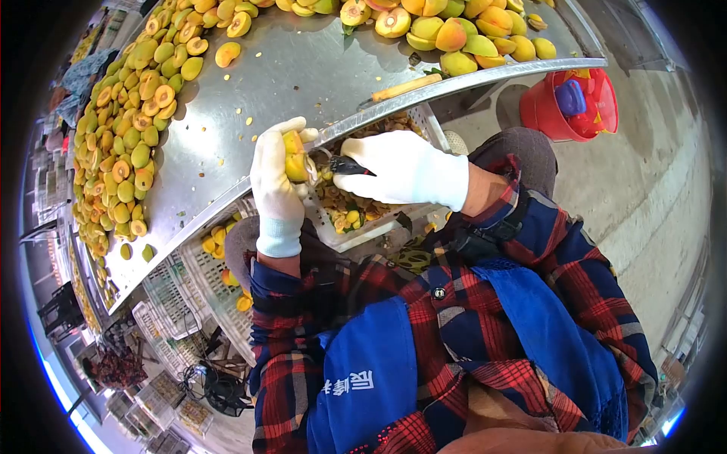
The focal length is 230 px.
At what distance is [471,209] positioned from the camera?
0.23 m

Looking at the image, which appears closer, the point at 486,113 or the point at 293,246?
the point at 293,246

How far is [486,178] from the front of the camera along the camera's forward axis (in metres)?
0.23

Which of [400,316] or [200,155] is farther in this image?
[200,155]

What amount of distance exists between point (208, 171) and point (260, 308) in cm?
31.9

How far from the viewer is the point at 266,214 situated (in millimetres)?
235

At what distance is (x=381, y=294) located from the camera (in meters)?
0.33

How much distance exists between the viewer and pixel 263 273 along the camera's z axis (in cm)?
25.8

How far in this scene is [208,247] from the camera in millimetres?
663

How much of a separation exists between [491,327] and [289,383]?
208 mm

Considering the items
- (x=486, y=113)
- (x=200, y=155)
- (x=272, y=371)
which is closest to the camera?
(x=272, y=371)

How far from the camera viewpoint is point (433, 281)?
25.6 centimetres

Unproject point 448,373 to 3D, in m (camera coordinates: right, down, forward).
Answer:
(0.059, 0.111, 0.152)

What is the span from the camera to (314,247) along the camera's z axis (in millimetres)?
409

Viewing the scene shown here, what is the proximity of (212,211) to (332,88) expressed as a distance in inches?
12.02

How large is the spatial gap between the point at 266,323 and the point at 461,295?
25.1 centimetres

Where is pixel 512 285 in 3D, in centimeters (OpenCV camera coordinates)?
(13.2, 5.0, 19.0)

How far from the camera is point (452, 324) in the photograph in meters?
0.19

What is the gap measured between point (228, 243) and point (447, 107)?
0.72 m

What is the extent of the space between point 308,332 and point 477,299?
0.25 meters

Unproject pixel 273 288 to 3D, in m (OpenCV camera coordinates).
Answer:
(-0.123, 0.067, 0.260)

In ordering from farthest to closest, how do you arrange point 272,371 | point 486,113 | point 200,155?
point 486,113
point 200,155
point 272,371
